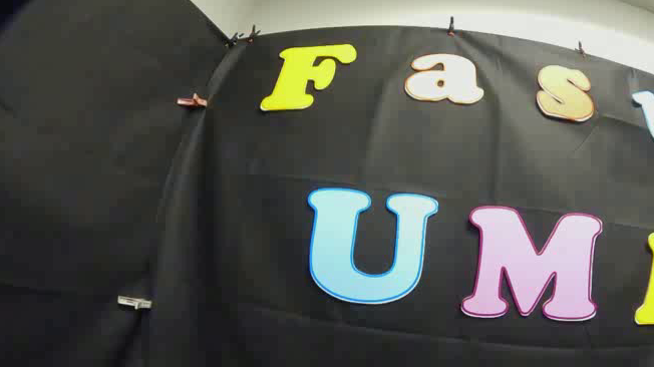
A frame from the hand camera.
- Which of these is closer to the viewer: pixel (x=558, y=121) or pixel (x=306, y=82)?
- Pixel (x=558, y=121)
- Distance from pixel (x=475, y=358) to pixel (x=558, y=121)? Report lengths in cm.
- 83 centimetres
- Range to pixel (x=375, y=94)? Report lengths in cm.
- 97 centimetres
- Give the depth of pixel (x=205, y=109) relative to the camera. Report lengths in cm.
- 111 centimetres
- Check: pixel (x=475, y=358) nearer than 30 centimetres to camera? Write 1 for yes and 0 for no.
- 0
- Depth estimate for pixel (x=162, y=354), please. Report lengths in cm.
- 78 centimetres
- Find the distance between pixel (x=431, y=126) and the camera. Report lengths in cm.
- 88 centimetres
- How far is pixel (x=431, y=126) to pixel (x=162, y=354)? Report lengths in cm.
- 114 centimetres
